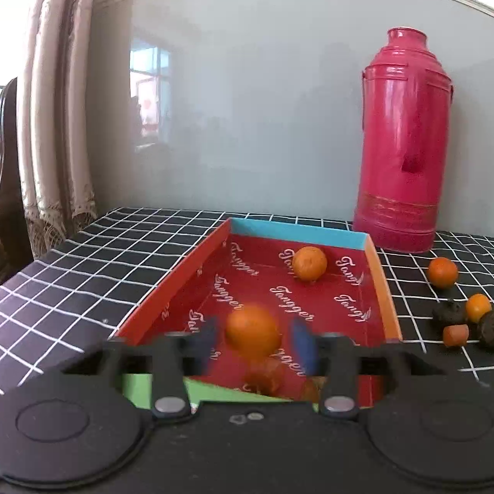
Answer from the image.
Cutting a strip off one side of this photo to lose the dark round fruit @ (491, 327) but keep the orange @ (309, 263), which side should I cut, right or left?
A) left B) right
B
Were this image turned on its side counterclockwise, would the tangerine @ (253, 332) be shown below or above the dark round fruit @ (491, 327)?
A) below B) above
A
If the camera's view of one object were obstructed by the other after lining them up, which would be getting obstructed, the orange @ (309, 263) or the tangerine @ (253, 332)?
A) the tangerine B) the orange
B
